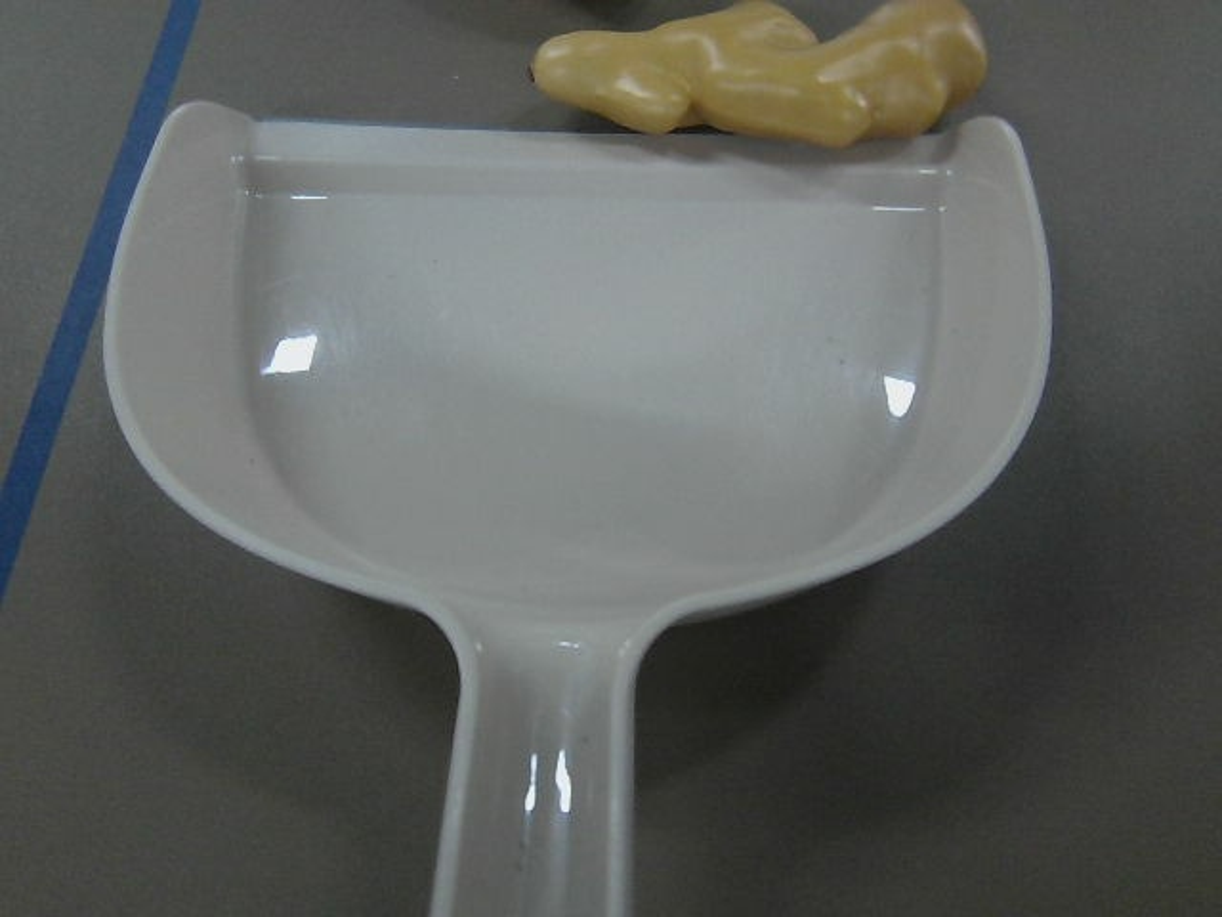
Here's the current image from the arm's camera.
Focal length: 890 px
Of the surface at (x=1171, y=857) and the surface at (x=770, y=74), the surface at (x=1171, y=857) is lower.
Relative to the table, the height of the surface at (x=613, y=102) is 1.6 cm.
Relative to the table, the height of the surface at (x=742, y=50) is 2.7 cm.
